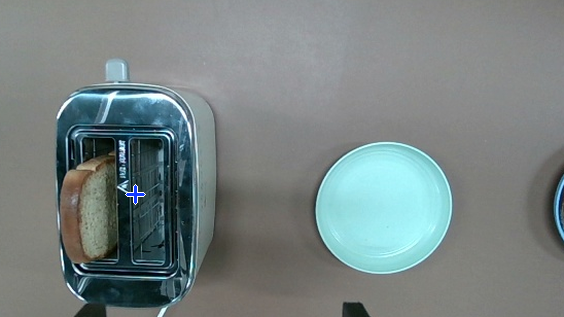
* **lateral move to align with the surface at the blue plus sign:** 12 centimetres left
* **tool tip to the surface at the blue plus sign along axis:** 28 centimetres
